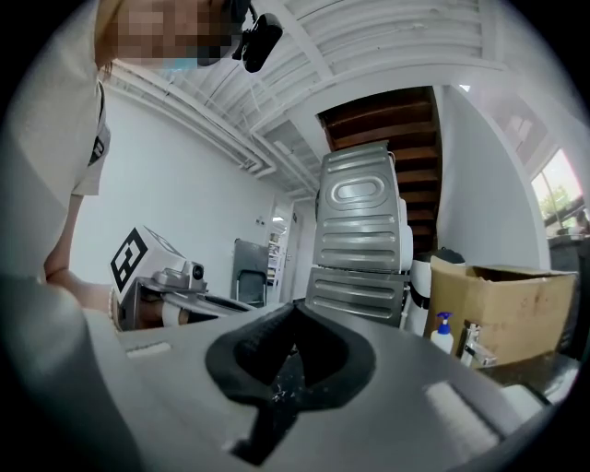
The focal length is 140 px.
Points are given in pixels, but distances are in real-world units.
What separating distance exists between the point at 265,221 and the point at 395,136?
7.421 ft

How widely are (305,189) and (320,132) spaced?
4.497 feet

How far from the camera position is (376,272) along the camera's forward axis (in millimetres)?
630

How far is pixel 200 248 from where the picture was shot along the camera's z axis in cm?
153.3

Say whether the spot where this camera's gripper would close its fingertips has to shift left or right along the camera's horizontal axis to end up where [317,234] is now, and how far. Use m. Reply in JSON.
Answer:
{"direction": "right", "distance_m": 0.140}

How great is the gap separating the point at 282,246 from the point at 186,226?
5.355 ft

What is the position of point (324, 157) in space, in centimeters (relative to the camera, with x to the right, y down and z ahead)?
(21.8, -62.7, 100.0)

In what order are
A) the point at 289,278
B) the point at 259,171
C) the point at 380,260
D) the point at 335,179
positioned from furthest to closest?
the point at 289,278 → the point at 259,171 → the point at 335,179 → the point at 380,260

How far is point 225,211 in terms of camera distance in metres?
1.842

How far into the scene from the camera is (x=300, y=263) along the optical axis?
3081 mm

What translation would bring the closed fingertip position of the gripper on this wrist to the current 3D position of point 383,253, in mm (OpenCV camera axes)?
(446, 35, 522)

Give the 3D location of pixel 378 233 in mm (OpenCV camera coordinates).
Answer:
(429, -15, 667)

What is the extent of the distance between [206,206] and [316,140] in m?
1.662

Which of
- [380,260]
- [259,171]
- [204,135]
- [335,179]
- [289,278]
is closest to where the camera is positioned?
[380,260]

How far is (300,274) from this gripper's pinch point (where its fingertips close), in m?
3.030

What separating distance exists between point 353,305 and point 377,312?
0.125m

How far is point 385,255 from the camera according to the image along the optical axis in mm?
621

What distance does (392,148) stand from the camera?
1306mm

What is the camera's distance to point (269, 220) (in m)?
2.531

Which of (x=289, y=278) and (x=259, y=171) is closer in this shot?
(x=259, y=171)

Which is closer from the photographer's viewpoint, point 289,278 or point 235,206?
point 235,206

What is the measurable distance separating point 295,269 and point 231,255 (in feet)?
4.855

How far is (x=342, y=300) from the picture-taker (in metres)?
0.682

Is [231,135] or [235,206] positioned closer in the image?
[231,135]

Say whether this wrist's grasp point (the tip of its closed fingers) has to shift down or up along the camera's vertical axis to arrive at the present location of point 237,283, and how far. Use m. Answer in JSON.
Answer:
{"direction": "down", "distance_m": 0.552}

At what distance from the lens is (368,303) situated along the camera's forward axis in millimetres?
606

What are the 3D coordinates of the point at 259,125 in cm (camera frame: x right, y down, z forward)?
(-43.4, -130.1, 135.1)
